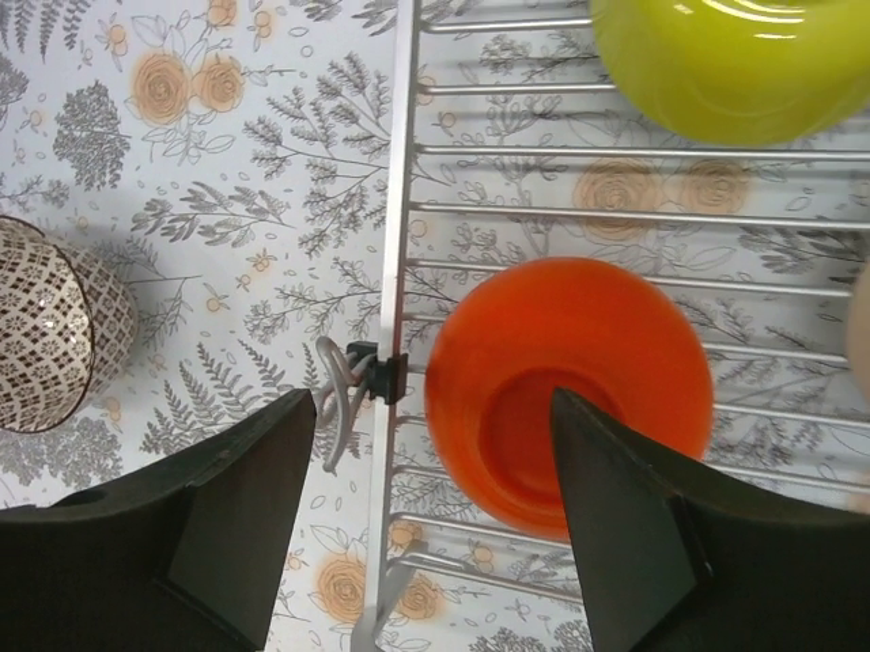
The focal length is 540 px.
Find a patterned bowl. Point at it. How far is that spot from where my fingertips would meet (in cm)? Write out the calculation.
Where the fingertips would meet: pixel (430, 400), depth ≈ 14.9 cm
Patterned bowl: pixel (68, 313), depth ≈ 26.2 cm
Ahead = object depth − fingertip depth = 26.2 − 14.9 = 11.3 cm
Right of the fingertips ≈ -18.0 cm
Down from the fingertips ≈ -2.8 cm
Distance = √(ahead² + right² + down²) = √(11.3² + (-18.0)² + (-2.8)²) = 21.4 cm
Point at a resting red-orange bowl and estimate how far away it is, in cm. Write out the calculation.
Pixel: (578, 325)
Opposite edges: (444, 460), (682, 314)
Size in the image = √((682 − 444)² + (460 − 314)²) = 279 px
Real size ≈ 9.4 cm
Depth = focal length × real size / size in the image = 540 × 9.4 / 279 = 18.2 cm
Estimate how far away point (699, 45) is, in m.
0.15
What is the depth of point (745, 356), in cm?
23.8
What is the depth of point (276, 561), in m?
0.12
